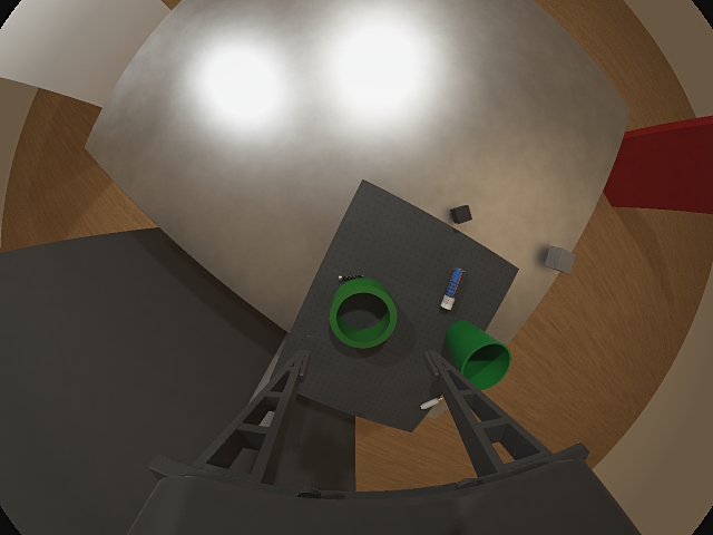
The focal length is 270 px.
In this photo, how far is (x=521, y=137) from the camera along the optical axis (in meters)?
0.366

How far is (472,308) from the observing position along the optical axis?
1.379 ft

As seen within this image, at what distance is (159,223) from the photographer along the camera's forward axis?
39.1 cm

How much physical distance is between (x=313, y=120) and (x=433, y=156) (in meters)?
0.193

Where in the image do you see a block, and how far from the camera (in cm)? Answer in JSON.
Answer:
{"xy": [559, 260], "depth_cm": 36.9}

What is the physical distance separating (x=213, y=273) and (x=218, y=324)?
410mm

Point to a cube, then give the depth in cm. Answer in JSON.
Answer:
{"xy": [461, 214], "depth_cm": 37.0}

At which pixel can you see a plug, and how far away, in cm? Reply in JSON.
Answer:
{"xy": [431, 402], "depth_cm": 44.6}

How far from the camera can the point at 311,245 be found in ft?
1.317

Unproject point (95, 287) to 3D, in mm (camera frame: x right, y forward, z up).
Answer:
(-663, 445, -49)

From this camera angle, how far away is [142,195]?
14.95 inches

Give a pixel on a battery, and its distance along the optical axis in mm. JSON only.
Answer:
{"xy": [452, 289], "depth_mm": 395}

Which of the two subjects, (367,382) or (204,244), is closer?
(204,244)

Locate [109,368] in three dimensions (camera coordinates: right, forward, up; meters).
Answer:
(-0.491, 0.342, -0.201)

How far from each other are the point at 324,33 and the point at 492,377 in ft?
2.029

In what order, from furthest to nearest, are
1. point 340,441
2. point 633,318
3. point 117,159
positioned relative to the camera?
point 633,318 → point 340,441 → point 117,159

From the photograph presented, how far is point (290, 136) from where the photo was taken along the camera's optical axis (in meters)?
0.369

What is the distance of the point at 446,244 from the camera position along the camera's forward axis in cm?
40.0

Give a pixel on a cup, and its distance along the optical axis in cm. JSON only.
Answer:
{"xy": [482, 361], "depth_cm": 37.6}

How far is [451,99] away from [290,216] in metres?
0.324

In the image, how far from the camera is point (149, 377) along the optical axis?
0.410 meters

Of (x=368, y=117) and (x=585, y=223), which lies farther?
(x=585, y=223)
